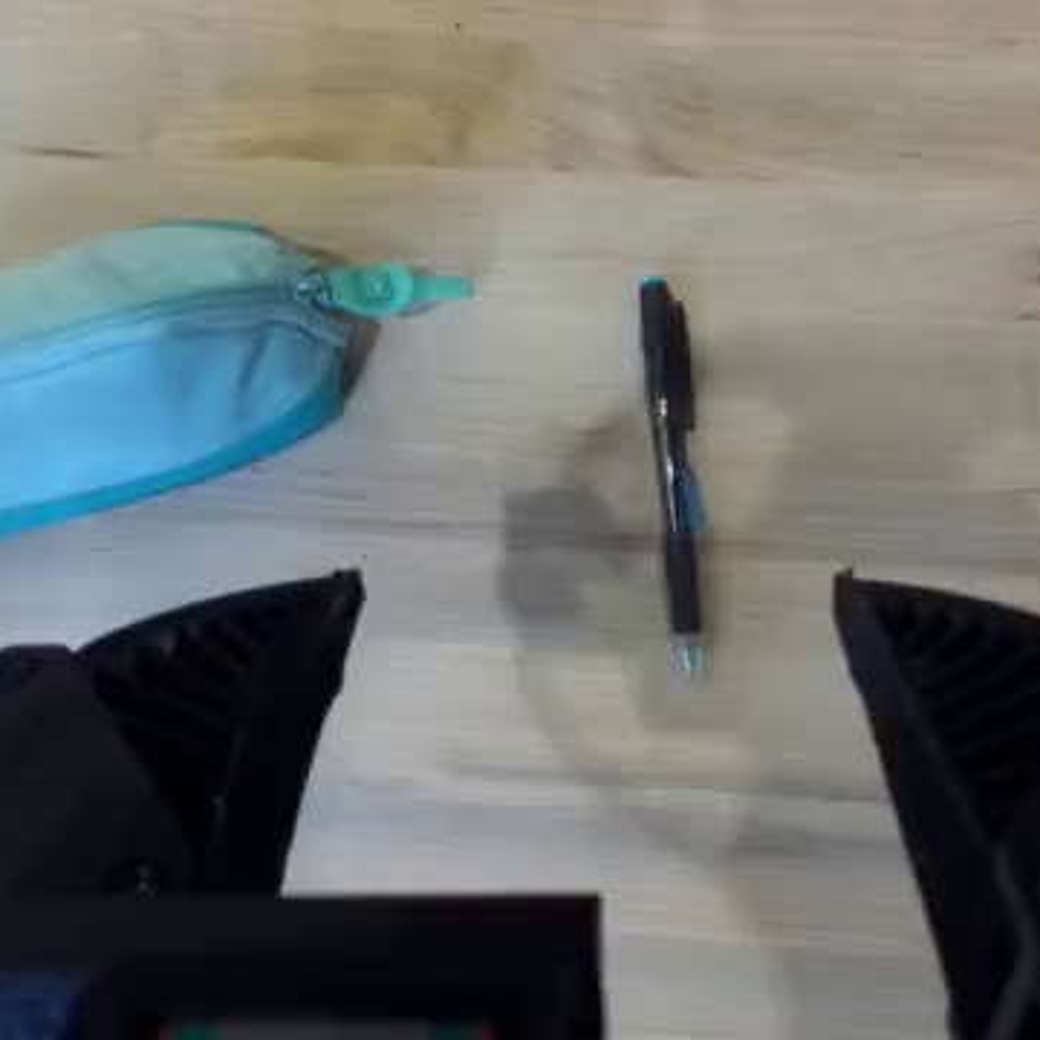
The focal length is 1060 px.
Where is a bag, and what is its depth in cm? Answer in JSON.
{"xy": [117, 371], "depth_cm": 31.5}
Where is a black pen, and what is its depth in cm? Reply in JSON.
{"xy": [663, 313], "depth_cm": 37.7}
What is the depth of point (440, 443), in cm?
39.5
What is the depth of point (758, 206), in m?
0.38
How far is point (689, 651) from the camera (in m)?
0.39
